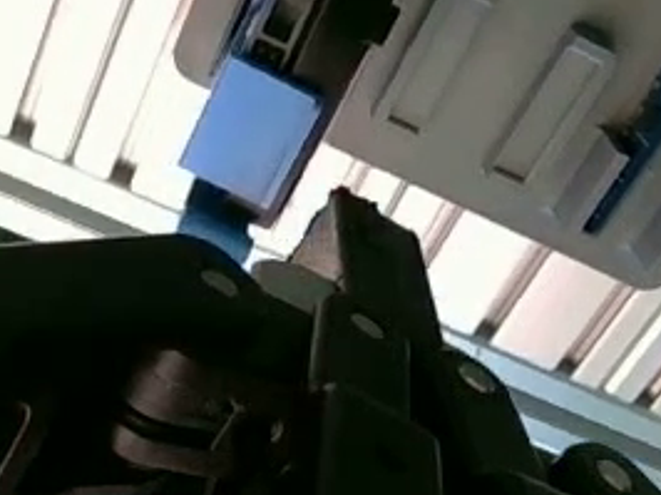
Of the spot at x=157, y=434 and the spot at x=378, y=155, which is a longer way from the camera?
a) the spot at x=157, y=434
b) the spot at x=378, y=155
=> b
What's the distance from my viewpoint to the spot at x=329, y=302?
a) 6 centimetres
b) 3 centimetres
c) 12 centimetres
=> c
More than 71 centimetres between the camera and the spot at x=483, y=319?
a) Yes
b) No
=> b
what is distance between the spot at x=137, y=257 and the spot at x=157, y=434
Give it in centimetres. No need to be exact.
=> 2 centimetres
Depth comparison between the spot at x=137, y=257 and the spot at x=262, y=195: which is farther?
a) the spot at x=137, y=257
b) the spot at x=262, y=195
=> b
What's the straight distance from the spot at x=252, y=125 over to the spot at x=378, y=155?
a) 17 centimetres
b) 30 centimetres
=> a
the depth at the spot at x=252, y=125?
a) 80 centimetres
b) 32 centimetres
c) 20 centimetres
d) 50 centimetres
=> c
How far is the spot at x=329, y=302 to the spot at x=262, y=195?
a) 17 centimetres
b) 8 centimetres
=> b
